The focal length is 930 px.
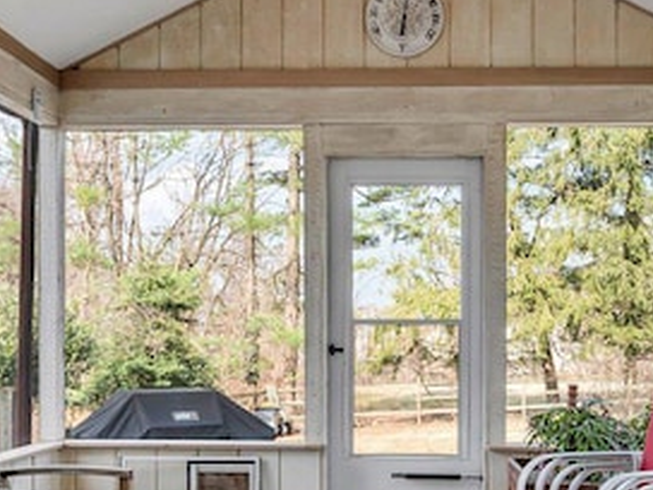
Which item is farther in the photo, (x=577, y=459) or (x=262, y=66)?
(x=262, y=66)

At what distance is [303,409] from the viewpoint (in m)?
4.60

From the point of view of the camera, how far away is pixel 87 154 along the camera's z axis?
4.93m

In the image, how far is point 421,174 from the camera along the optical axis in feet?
15.4

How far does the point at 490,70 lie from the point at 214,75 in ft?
4.44

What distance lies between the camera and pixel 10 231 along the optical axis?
4467mm

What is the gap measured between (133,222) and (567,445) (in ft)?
8.02

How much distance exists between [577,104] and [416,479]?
199 centimetres

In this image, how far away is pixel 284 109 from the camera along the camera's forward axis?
4704 mm

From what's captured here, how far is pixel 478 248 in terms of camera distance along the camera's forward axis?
15.2 feet

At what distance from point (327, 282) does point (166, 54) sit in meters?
1.37

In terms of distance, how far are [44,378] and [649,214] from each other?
3.08m

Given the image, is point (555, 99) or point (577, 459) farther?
point (555, 99)

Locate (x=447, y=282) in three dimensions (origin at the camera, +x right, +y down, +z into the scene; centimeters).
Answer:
(61, 19, 464)

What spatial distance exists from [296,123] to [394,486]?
1860 mm

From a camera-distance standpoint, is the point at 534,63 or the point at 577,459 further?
the point at 534,63

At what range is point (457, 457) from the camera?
455 cm

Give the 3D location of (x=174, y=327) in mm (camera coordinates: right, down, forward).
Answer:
(-763, 424, 4760)

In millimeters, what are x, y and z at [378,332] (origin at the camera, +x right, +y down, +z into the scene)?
(260, 440, 4641)

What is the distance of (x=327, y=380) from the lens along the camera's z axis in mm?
4603

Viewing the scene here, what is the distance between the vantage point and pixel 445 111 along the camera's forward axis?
182 inches
